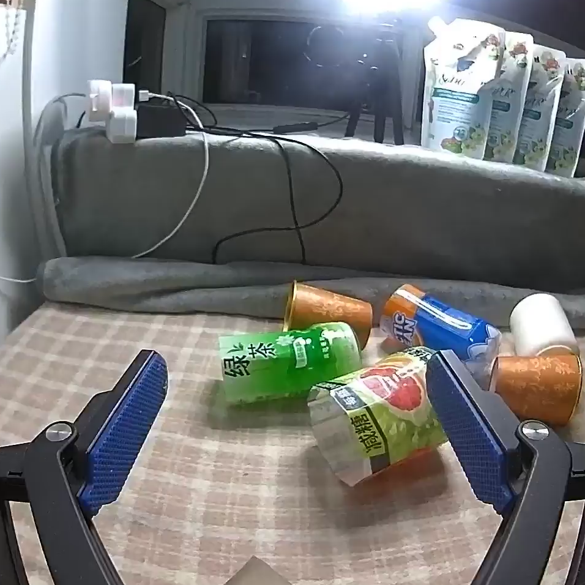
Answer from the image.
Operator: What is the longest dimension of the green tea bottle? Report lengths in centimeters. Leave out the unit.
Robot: 11.3
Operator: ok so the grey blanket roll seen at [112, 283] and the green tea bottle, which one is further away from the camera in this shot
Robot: grey blanket roll
